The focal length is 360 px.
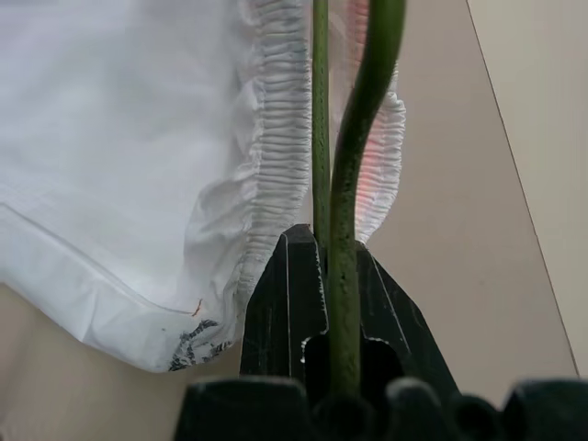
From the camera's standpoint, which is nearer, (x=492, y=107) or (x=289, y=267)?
(x=289, y=267)

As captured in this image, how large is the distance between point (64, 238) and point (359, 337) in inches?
5.84

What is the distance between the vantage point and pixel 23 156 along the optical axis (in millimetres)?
165

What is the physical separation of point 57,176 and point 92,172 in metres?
0.015

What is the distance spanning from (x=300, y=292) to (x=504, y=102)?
0.327m

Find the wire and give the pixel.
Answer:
(343, 184)

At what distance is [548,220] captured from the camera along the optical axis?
0.313m

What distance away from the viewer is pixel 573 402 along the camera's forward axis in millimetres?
46

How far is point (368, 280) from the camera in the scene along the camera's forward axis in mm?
68

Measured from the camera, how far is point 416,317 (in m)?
0.065

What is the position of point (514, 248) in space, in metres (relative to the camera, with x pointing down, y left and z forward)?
(0.024, -0.180, 0.292)

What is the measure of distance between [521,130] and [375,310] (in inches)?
12.85

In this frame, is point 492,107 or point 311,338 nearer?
point 311,338

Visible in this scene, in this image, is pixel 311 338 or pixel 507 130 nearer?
pixel 311 338

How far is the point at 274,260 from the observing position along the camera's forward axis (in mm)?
73

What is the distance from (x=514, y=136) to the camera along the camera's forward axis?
31.1cm

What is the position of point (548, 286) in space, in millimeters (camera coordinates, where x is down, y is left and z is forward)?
(56, -216, 303)

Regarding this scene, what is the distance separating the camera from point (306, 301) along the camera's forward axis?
64 millimetres
